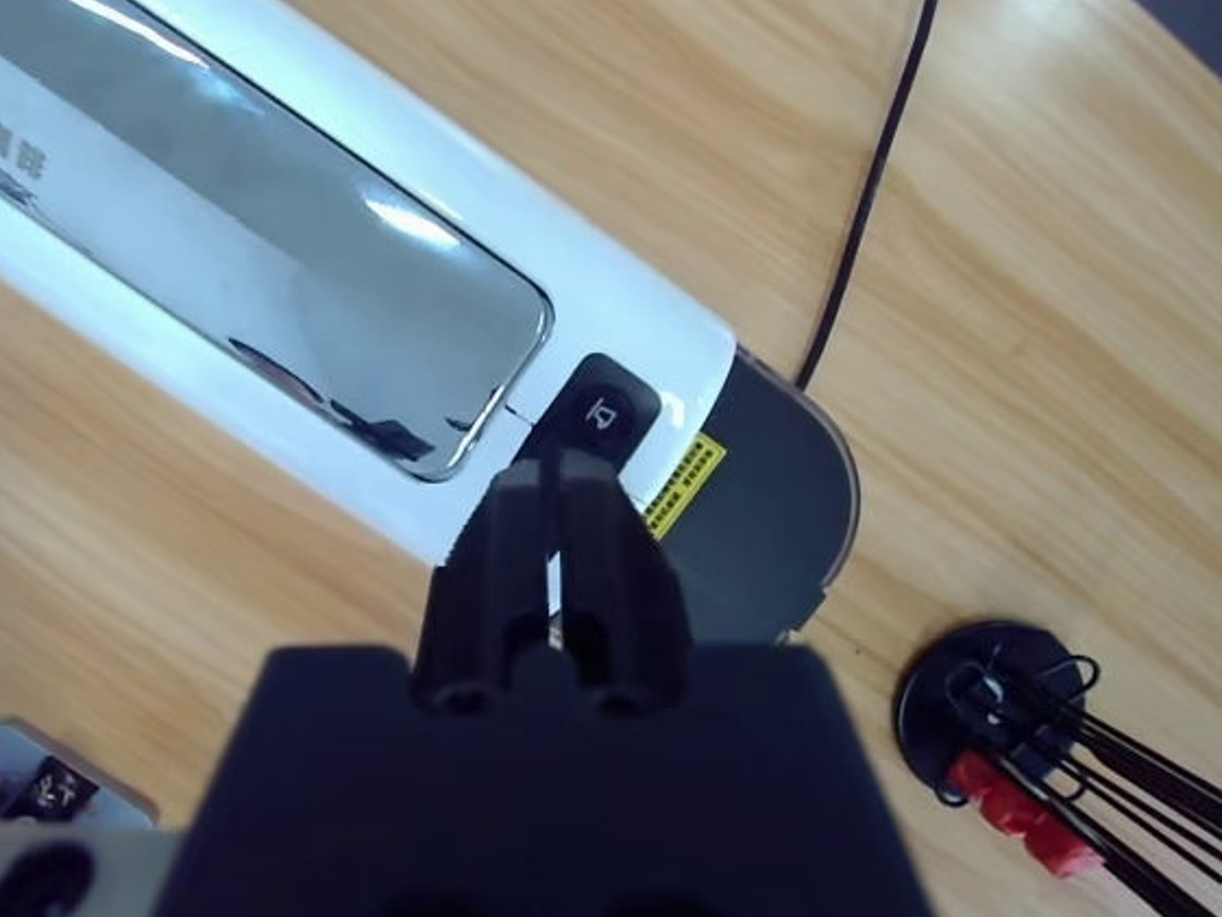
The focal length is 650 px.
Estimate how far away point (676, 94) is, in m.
0.334
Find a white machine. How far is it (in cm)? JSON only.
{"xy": [120, 125], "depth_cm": 13.2}
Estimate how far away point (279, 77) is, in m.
0.137
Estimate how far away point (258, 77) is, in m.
0.135
